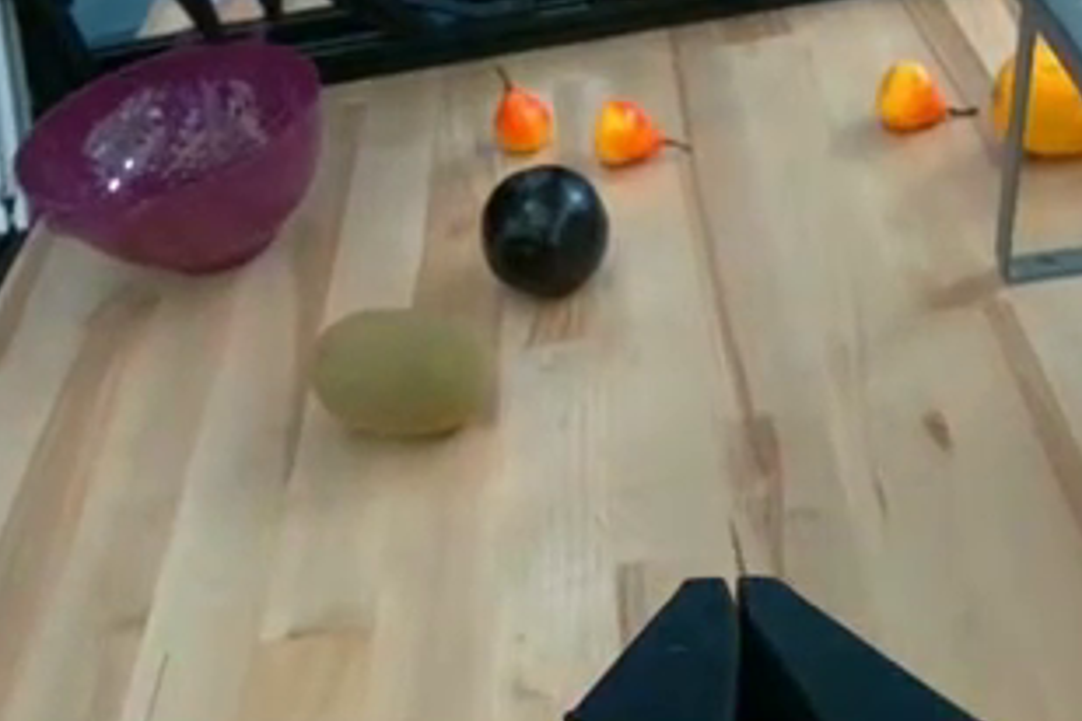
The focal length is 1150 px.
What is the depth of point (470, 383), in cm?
45.9
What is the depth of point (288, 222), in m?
0.605
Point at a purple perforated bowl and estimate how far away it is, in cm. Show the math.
Position in the image: (211, 131)
Edge pixels: (19, 157), (316, 157)
Span in pixels = 316 - 19 = 297 px
True span: about 14.5 cm
Depth = focal length * true span / span in pixels = 1150 * 14.5 / 297 = 56.1 cm
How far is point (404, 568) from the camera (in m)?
0.425
